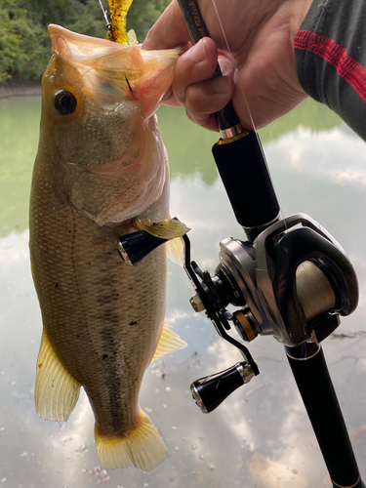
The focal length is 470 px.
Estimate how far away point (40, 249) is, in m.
0.322
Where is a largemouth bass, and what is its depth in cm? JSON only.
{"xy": [84, 240], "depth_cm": 31.9}
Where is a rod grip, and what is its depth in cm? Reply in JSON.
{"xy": [247, 181], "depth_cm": 28.3}
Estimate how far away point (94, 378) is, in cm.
35.7
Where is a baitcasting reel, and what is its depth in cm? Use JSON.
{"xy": [264, 292], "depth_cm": 25.0}
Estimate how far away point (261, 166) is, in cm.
28.1
